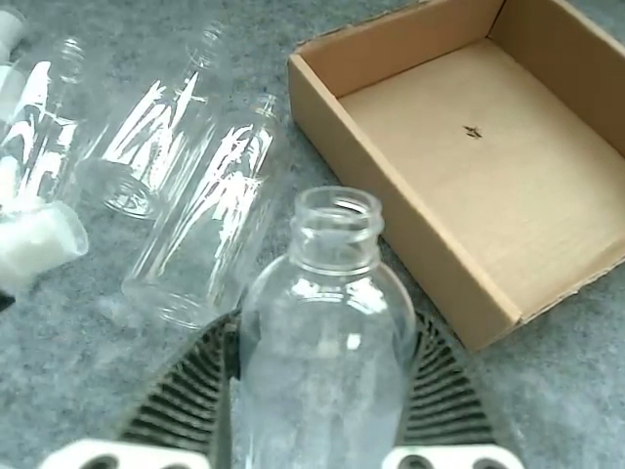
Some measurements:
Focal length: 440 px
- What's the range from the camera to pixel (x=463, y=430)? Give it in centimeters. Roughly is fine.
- 8 cm.
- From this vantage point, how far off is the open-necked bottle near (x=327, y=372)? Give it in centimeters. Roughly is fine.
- 11 cm.
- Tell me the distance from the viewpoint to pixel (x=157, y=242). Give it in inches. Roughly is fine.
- 8 in.
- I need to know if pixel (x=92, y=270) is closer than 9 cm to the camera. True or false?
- False.
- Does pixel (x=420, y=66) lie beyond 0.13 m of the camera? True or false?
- True.
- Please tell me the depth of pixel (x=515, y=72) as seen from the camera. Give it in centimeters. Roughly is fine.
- 27 cm.
